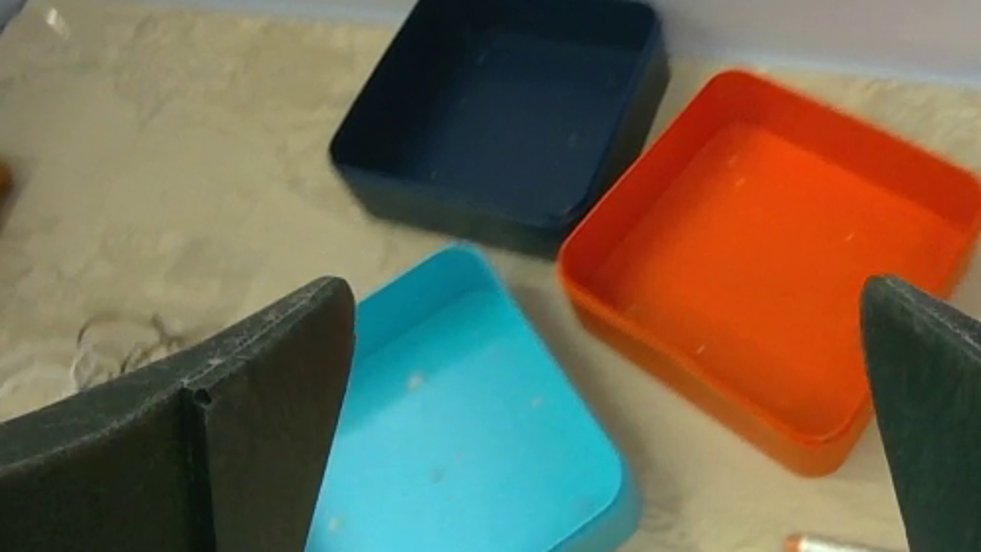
which way sideways does the blue tray at pixel column 477, row 501 need to go in the picture to line up with the gripper?
right
If the gripper stays put, must the marker at pixel column 815, row 551 move to the right to align with it?
no
